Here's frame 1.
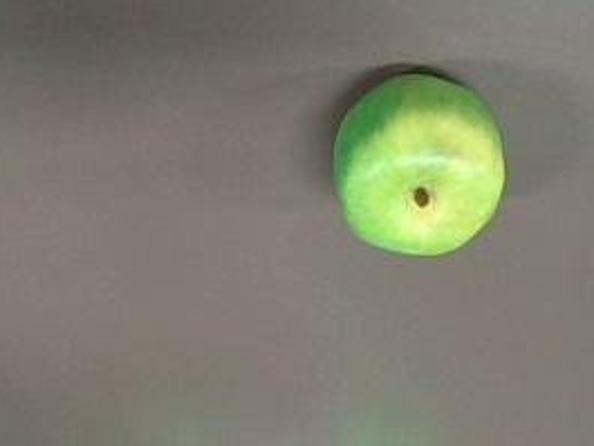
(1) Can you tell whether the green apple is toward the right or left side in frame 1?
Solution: Right.
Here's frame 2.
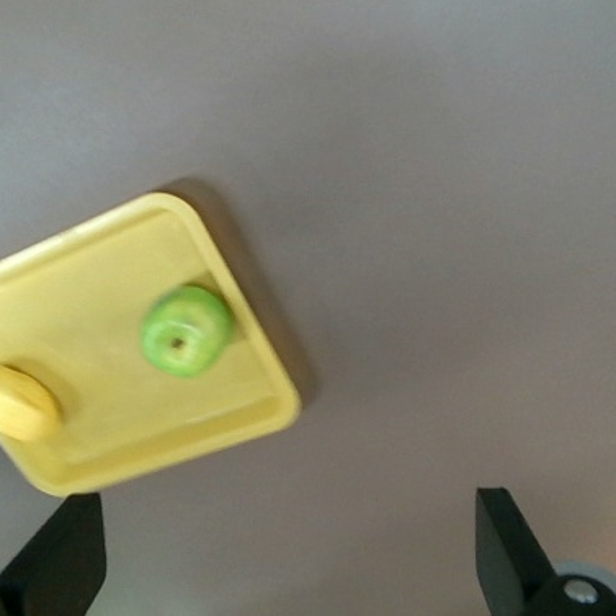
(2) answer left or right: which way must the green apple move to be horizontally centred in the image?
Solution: Right.
